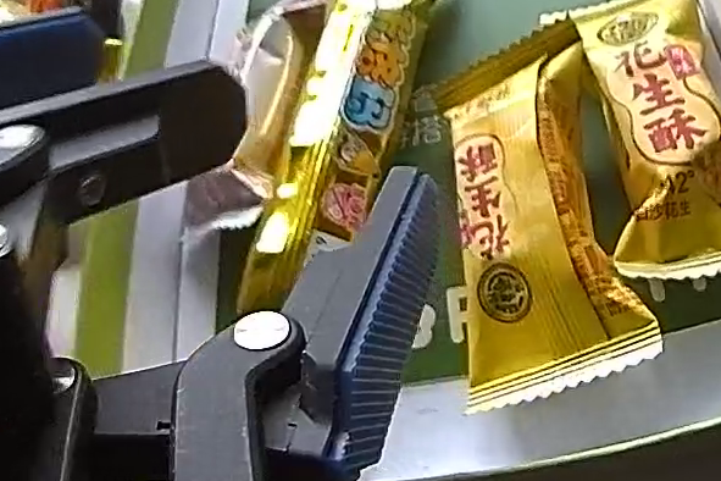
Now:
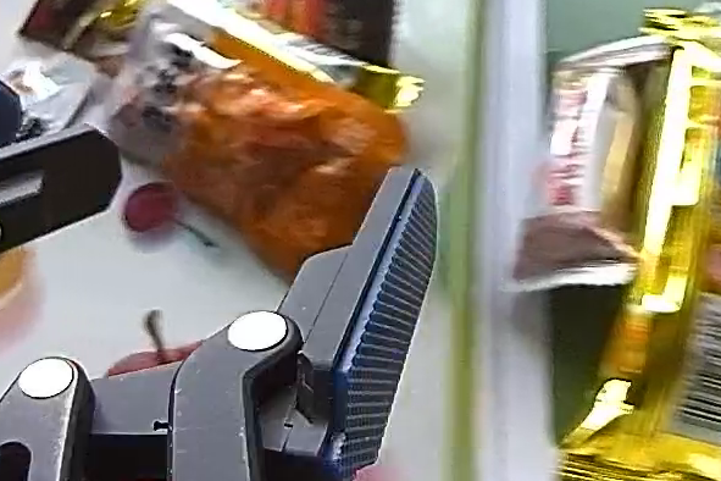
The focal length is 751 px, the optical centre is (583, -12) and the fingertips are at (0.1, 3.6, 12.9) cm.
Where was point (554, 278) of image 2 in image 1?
[210, 224]
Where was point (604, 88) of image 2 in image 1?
[262, 35]
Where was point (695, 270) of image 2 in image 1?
[310, 210]
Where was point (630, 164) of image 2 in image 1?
[281, 108]
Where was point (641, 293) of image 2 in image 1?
[260, 234]
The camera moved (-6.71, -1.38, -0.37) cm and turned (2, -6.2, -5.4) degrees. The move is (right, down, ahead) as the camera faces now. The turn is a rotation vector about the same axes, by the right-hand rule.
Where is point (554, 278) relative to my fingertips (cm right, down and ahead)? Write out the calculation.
Same point in image 1: (210, 224)
Lens distortion: too large to triangulate
Estimated depth ≈ 16.1 cm
Right of the camera ≈ -0.7 cm
Down from the camera ≈ 6.6 cm
From the fingertips = (right, down, depth) − fingertips = (-0.7, 6.6, 16.1) − (0.1, 3.6, 12.9) = (-0.8, 3.0, 3.2) cm
If I closed now, would that point be between the fingertips? no
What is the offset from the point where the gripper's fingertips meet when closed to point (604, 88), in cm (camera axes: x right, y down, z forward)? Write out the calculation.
Same point in image 1: (262, 35)
Lens distortion: too large to triangulate
Estimated depth ≈ 18.7 cm
Right of the camera = (x − centre x) × depth / focal length = (604 − 583) × 18.7 / 751 = 0.5 cm
Down from the camera = (y − centre y) × depth / focal length = (88 − (-12)) × 18.7 / 751 = 2.5 cm
From the fingertips = (right, down, depth) − fingertips = (0.5, 2.5, 18.7) − (0.1, 3.6, 12.9) = (0.4, -1.1, 5.8) cm
If I closed now, would that point be between the fingertips? no
